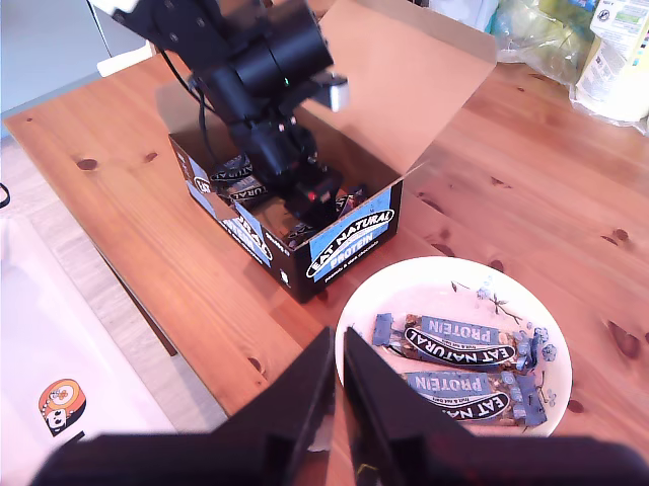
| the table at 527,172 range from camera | 58 centimeters |
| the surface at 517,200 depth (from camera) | 55 centimeters |
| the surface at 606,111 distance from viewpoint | 63 centimeters |
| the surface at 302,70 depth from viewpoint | 36 centimeters |
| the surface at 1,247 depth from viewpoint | 51 centimeters |
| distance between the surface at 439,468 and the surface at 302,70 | 35 centimeters |
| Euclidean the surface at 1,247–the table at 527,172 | 62 centimeters |
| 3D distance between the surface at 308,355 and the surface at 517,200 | 50 centimeters |
